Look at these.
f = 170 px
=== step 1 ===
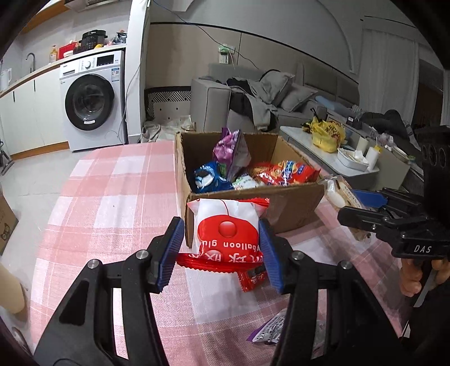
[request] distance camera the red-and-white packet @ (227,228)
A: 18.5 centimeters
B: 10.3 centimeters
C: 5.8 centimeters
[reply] B: 10.3 centimeters
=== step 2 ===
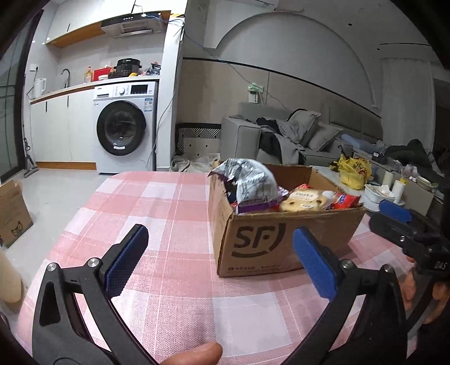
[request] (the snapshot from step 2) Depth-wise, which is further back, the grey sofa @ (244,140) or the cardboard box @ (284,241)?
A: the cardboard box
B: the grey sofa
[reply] B: the grey sofa
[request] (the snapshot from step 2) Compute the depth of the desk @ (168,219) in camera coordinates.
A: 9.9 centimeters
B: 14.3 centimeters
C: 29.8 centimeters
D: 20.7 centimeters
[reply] C: 29.8 centimeters
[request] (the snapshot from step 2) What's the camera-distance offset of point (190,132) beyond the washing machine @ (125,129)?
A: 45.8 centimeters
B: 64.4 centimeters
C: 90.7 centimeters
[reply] B: 64.4 centimeters
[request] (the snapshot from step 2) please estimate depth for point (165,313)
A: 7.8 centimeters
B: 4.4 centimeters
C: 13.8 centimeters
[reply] C: 13.8 centimeters
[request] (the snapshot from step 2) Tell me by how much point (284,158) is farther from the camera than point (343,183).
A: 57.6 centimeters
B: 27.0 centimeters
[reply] A: 57.6 centimeters
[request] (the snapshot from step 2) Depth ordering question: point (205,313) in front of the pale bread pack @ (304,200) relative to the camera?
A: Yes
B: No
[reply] A: Yes
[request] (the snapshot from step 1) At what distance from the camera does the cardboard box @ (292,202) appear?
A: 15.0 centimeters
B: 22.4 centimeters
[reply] B: 22.4 centimeters
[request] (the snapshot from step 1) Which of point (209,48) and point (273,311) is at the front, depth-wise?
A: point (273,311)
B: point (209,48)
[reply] A: point (273,311)
